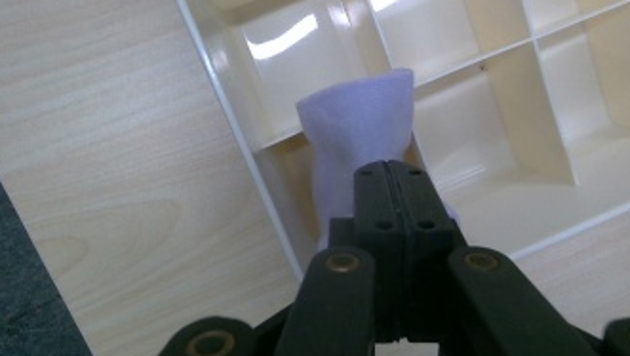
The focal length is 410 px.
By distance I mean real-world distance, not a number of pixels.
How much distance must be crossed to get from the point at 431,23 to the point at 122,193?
0.558 ft

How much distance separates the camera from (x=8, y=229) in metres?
0.893

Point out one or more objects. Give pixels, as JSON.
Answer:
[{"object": "compartment box", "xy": [551, 63]}]

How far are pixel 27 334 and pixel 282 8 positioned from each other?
3.409ft

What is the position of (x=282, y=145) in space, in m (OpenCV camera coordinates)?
(-0.015, -0.016, 0.199)

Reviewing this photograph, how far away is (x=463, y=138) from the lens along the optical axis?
0.206 metres

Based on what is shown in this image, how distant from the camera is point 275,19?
0.192 m

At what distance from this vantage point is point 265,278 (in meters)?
0.215

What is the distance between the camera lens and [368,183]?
9.7 cm

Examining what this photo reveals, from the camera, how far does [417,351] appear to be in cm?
22.6

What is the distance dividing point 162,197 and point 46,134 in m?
0.059

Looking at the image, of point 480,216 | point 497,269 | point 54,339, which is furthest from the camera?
point 54,339

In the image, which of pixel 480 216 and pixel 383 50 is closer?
pixel 383 50

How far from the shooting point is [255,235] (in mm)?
211

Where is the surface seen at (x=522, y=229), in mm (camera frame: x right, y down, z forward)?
(78, 19, 150)

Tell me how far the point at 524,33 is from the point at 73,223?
21.9 centimetres

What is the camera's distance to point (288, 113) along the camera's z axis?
199 mm

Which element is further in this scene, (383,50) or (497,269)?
(383,50)
